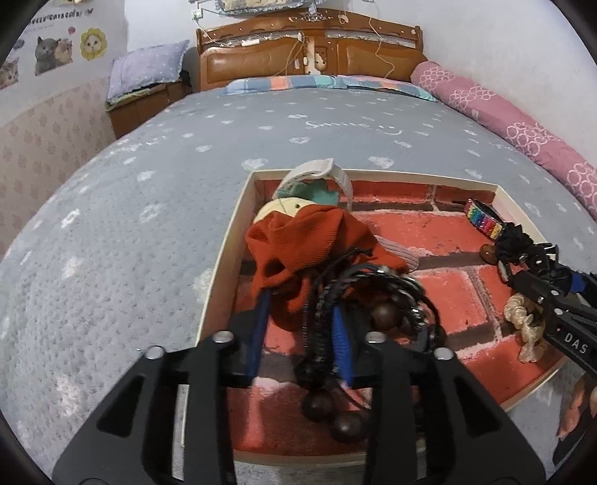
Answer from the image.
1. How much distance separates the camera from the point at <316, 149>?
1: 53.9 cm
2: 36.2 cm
2
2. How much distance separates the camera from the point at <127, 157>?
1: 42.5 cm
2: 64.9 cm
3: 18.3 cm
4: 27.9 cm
1
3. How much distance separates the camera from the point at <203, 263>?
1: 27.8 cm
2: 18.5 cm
2
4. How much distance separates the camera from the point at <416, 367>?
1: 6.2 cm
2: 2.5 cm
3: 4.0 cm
1
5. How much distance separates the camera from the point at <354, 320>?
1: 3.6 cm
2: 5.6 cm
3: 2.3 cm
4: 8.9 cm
4
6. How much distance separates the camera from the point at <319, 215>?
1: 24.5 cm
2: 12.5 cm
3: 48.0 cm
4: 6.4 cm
2
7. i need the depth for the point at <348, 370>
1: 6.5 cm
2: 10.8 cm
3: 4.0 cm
1
